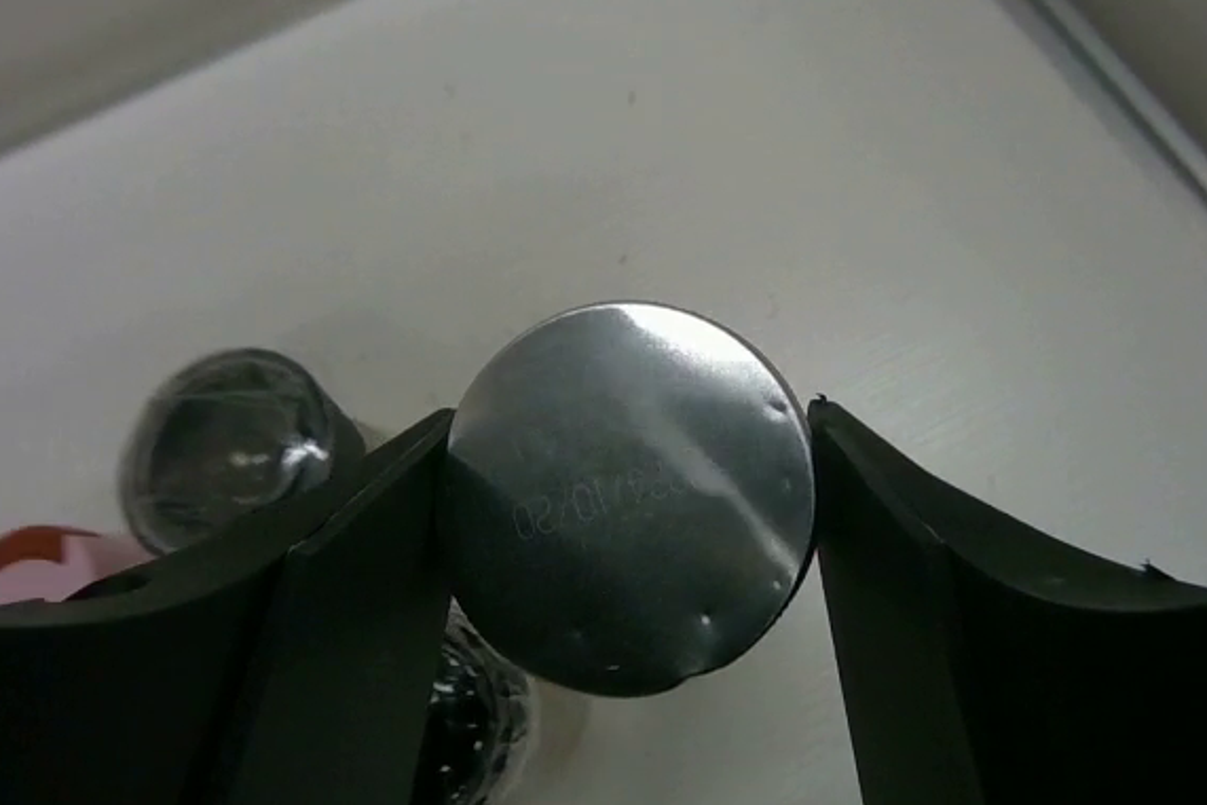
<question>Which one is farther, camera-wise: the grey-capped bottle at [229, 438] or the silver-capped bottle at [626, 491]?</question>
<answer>The grey-capped bottle</answer>
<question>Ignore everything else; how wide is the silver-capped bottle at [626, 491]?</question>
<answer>0.053 m</answer>
